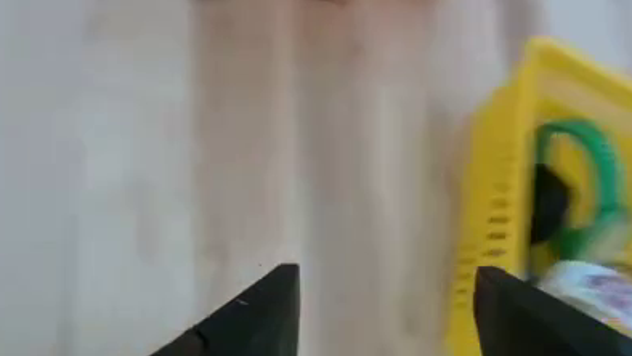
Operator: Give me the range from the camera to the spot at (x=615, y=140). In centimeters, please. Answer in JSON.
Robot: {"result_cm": 27.6}
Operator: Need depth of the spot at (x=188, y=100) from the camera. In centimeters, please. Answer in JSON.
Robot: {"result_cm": 22.4}
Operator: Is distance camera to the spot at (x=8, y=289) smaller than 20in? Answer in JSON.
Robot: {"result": true}
